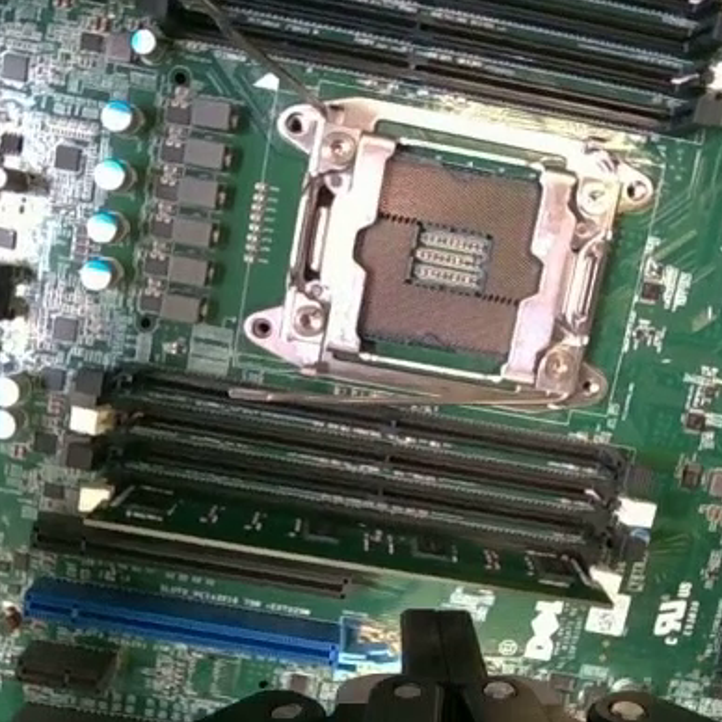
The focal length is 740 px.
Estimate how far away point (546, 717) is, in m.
0.098
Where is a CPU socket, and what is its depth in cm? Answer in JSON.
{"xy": [451, 242], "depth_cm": 20.1}
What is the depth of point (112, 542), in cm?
20.3
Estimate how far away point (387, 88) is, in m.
0.196
